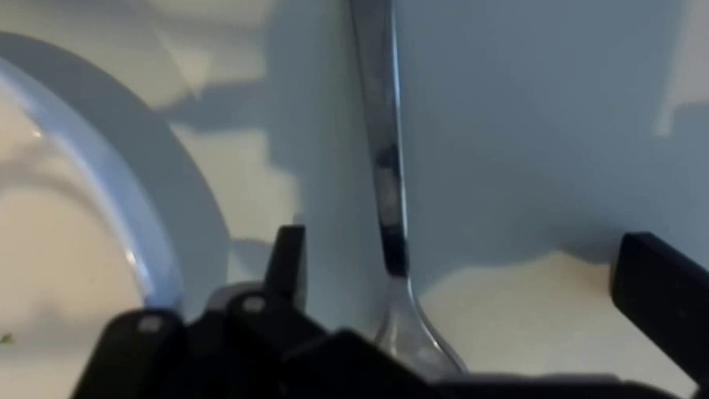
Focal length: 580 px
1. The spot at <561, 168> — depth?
The depth is 16.0 centimetres.
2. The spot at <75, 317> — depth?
The depth is 18.1 centimetres.
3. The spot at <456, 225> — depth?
The depth is 16.7 centimetres.
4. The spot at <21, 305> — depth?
The depth is 18.4 centimetres.
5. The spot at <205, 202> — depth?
The depth is 17.8 centimetres.
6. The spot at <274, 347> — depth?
The depth is 10.0 centimetres.
